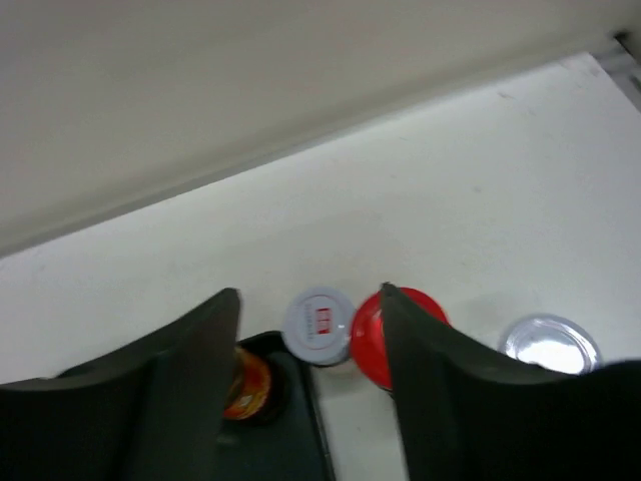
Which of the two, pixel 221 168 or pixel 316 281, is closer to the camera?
pixel 316 281

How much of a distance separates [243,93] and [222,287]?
0.774 ft

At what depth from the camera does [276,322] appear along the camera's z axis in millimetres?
432

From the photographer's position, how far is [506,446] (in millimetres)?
54

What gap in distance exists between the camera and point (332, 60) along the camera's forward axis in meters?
0.46

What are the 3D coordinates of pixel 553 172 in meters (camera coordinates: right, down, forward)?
(0.246, -0.076, 0.416)

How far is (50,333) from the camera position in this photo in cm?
52.3

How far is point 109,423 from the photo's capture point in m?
0.06

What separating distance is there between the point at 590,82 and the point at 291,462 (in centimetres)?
52.7

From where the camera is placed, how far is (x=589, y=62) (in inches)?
18.47

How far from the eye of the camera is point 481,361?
77mm

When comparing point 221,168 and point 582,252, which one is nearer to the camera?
point 582,252

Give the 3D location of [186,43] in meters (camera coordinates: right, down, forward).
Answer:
(-0.143, -0.212, 0.412)

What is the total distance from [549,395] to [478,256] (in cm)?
38.1

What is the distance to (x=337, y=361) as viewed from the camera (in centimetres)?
30.5

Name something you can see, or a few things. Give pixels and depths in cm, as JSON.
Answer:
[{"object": "white-lidded jar", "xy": [318, 324], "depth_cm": 31.5}]

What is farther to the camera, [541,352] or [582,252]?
[582,252]
